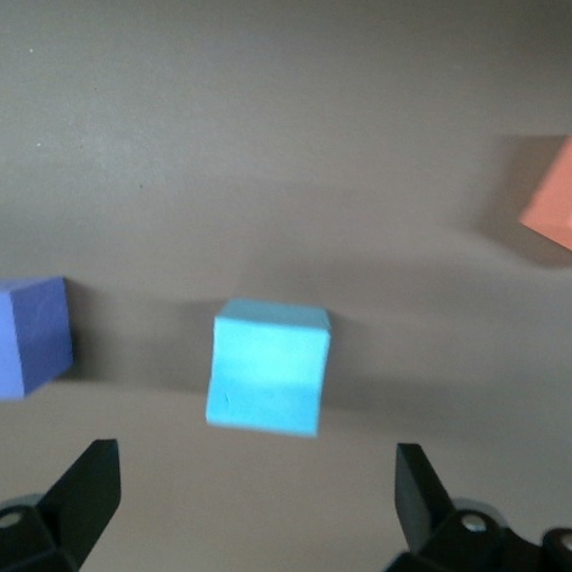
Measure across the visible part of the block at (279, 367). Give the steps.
Real size ≈ 6.1 cm
Endpoints: (212, 360), (324, 373)
Size in pixels = sqrt((324 - 212)^2 + (373 - 360)^2) = 113 px
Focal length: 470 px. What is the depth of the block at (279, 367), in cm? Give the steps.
Depth = focal length * real size / size in pixels = 470 * 6.1 / 113 = 25.4 cm
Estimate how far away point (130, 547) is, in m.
0.346
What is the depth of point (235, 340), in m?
0.256
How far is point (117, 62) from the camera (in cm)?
29.5
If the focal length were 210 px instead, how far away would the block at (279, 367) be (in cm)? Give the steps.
Depth = focal length * real size / size in pixels = 210 * 6.1 / 113 = 11.3 cm
